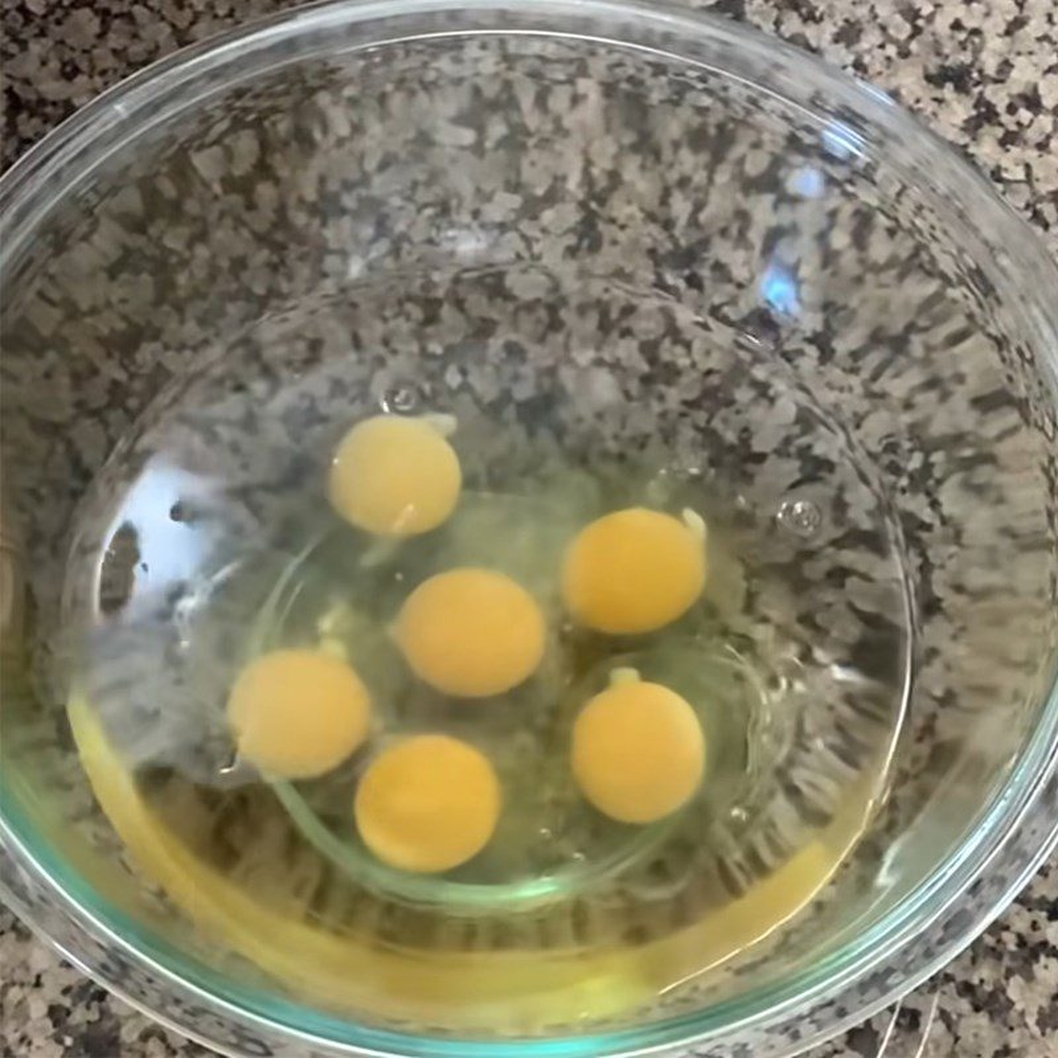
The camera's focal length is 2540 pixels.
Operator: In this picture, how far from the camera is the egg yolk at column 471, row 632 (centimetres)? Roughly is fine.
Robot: Around 65 centimetres
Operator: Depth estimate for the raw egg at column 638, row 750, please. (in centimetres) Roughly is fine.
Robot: Around 64 centimetres
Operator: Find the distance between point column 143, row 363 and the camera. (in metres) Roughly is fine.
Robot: Around 0.65 metres
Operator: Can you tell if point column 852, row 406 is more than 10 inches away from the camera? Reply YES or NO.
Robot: YES
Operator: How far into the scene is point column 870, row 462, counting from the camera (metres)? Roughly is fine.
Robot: Around 0.66 metres
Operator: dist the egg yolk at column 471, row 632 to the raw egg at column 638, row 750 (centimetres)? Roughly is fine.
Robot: Around 5 centimetres
